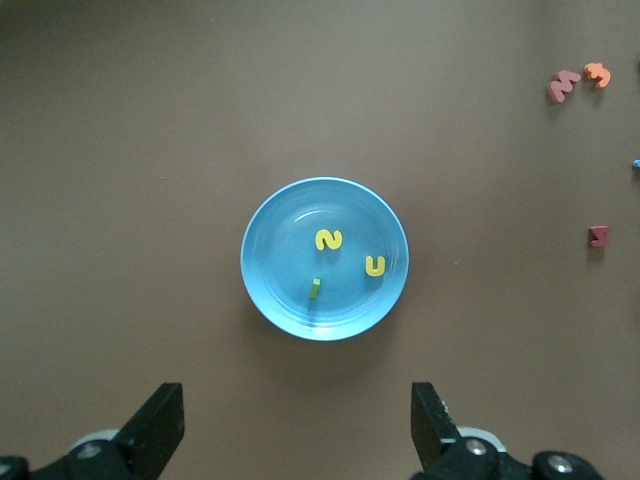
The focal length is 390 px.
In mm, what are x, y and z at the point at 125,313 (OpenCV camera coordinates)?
(-253, 88, 492)

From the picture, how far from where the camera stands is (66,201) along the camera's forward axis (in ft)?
1.54

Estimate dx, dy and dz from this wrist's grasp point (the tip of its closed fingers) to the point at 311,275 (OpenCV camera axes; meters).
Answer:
(-0.004, -0.024, 0.313)

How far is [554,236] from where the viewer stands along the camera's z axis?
1.565 ft

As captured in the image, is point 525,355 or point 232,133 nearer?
point 232,133

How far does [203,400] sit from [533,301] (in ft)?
1.47

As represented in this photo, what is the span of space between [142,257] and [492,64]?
1.566ft

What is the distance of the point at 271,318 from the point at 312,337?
2.16 inches

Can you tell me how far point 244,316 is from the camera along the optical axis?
0.49 metres

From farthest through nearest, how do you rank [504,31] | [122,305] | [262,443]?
[262,443]
[122,305]
[504,31]

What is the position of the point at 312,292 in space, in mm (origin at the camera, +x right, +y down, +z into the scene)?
(-13, 58, 468)

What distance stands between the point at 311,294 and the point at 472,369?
237 mm

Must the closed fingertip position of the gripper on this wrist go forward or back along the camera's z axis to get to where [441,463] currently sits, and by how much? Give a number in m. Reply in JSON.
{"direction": "back", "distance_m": 0.066}

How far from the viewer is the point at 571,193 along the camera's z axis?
46.8 cm

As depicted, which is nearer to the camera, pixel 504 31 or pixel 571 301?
pixel 504 31

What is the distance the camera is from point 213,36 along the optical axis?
437mm

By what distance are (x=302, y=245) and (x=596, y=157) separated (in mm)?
369

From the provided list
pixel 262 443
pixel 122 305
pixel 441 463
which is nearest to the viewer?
pixel 441 463

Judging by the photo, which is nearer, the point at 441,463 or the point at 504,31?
the point at 441,463

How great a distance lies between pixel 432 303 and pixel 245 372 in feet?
0.85

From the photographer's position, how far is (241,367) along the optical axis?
0.51 m

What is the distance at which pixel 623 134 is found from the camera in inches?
17.97

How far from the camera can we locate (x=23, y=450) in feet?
1.72

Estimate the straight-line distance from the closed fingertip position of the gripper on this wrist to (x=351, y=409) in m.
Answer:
0.39

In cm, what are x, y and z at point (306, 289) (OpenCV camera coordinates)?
(-2.1, 5.6, 48.1)

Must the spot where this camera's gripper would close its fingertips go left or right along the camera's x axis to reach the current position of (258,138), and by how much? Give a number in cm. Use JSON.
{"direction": "left", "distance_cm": 6.6}

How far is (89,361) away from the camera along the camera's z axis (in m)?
0.50
